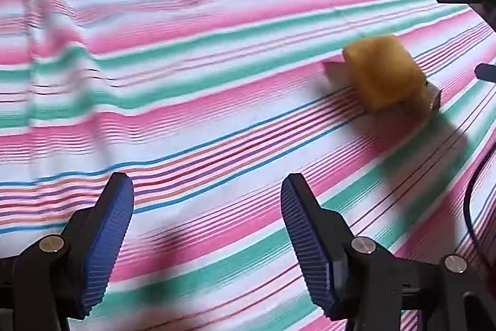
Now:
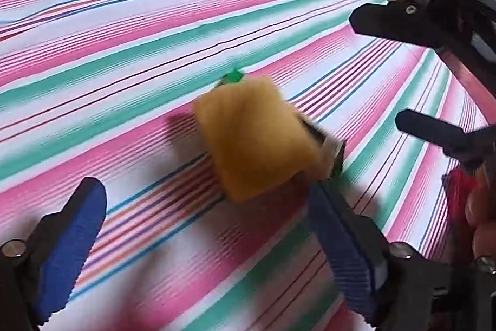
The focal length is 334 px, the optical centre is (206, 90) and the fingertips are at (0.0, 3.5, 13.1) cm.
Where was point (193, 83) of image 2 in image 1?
[336, 44]
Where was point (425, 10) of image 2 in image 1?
out of view
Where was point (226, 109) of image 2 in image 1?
[367, 50]
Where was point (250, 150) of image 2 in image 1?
[384, 74]
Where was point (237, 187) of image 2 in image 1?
[376, 97]
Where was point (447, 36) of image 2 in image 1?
out of view
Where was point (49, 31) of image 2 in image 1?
[233, 1]
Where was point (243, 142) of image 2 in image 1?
[379, 69]
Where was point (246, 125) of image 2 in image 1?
[380, 59]
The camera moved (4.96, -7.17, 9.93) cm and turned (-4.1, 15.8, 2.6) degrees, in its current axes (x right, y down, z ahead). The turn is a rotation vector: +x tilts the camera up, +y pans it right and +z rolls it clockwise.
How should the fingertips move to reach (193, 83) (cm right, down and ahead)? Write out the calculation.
In image 1: (336, 44)
Lens distortion: small
Corrected for the turn = (336, 44) rotated by (4.1, -15.8, -2.6) degrees = (236, 19)
Parallax in y = 19 - 83 = -64 px
Pixels from centre = 19 - 90 = -71 px
Depth = (focal length × move down - pixels from centre × move ahead) / parallax = (334 × (-7.17) - (-71) × 9.93) / (-64) = (-2394.78 - (-705.03)) / (-64) = -1689.75 / (-64) = 26.4 cm
Right of the camera = (x - centre x) × depth / focal length = (193 - 206) × 26.4 / 334 = -1.0 cm
Down from the camera = (y - centre y) × depth / focal length = (83 - 90) × 26.4 / 334 = -0.6 cm
From the fingertips = (right, down, depth) - fingertips = (-1.0, -0.6, 26.4) - (0.0, 3.5, 13.1) = (-1.0, -4.1, 13.3) cm
Between the fingers? no
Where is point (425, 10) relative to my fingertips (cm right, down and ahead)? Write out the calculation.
In image 1: out of view, so can't triangulate
Depth by eye ≈ 11.6 cm
Right of the camera ≈ 9.3 cm
Down from the camera ≈ -3.4 cm
From the fingertips = (right, down, depth) - fingertips = (9.3, -3.4, 11.6) - (0.0, 3.5, 13.1) = (9.3, -6.9, -1.5) cm
Between the fingers? no
